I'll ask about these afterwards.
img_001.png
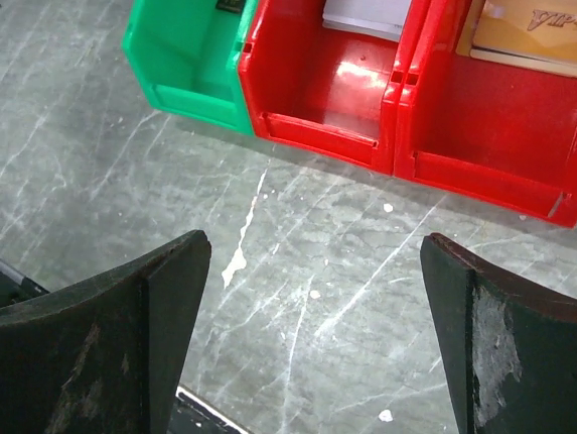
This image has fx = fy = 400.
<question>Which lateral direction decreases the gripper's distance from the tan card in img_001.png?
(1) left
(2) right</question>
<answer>(2) right</answer>
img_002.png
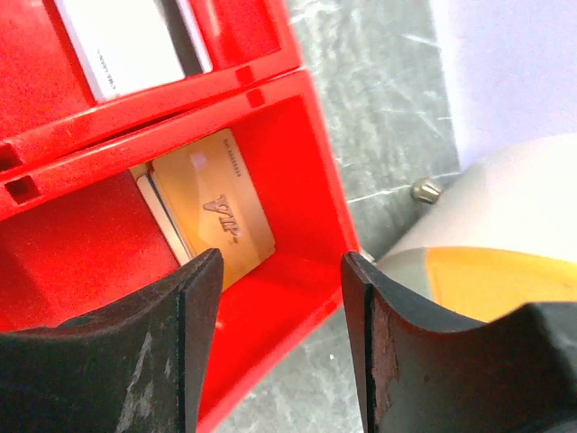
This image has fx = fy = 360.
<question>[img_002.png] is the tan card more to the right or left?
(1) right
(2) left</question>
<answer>(2) left</answer>
